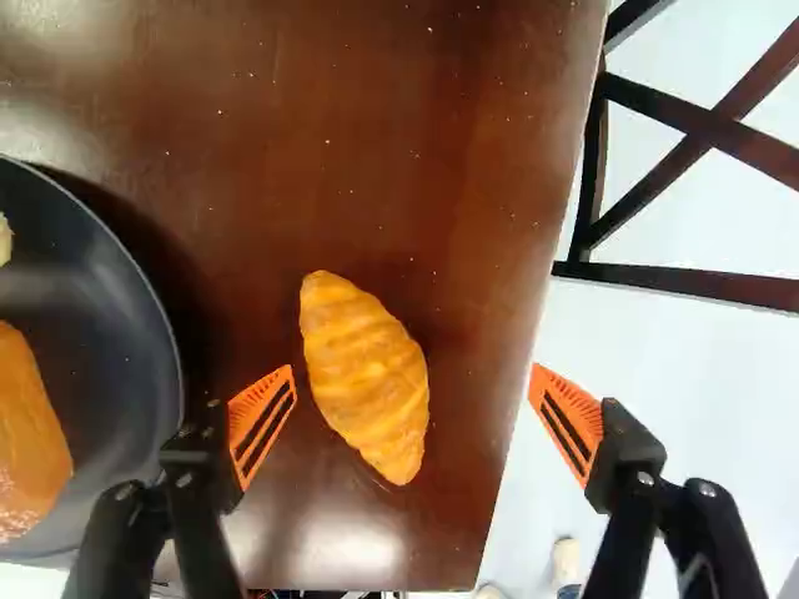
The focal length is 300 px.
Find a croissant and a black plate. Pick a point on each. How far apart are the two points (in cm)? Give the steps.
Croissant: at (367, 368), depth ≈ 16.0 cm
Black plate: at (88, 311), depth ≈ 17.4 cm
Gap in the image plane ≈ 17.3 cm
Depth gap = 17.4 - 16.0 = 1.4 cm
Distance = sqrt(gap in the image plane^2 + depth gap^2) = sqrt(17.3^2 + 1.4^2) = 17.4 cm
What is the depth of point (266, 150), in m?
0.18
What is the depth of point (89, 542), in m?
0.08
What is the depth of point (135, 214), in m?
0.17
